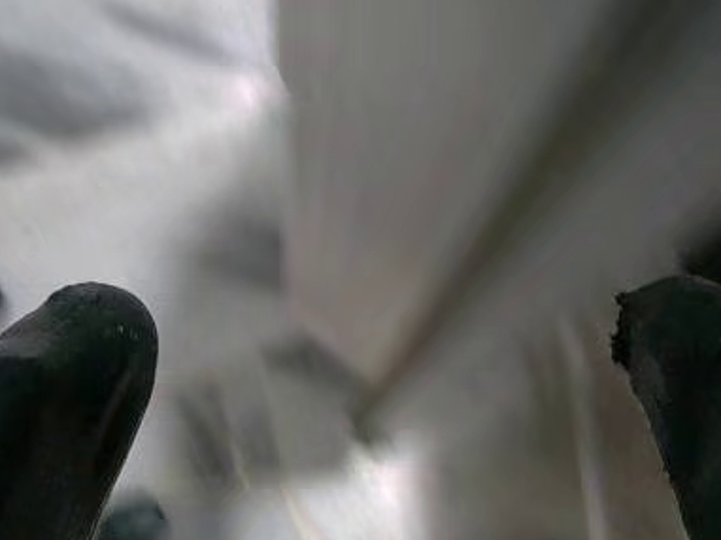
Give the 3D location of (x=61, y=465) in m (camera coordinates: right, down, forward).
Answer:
(-0.029, 0.019, 0.071)

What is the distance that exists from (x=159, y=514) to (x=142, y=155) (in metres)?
0.395

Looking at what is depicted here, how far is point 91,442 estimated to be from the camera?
3.05 inches

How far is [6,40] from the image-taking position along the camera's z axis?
0.897 meters

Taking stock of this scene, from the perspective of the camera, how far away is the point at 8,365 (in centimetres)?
7.2

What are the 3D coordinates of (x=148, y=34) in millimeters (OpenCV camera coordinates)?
(-258, -284, 905)

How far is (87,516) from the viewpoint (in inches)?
3.07

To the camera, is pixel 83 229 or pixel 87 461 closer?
pixel 87 461

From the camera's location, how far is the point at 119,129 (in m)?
0.869

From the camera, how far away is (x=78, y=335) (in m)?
0.080

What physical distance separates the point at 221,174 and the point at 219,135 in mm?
50

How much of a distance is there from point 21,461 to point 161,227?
799 mm

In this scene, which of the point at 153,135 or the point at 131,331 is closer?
the point at 131,331

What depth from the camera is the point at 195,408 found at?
0.771 m

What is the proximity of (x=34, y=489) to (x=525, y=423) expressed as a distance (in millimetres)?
782

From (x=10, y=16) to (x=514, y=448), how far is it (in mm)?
778

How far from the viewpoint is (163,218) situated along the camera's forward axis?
0.841 meters

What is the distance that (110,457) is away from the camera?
0.083 meters

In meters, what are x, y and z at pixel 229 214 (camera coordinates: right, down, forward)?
(-0.148, -0.063, 0.847)
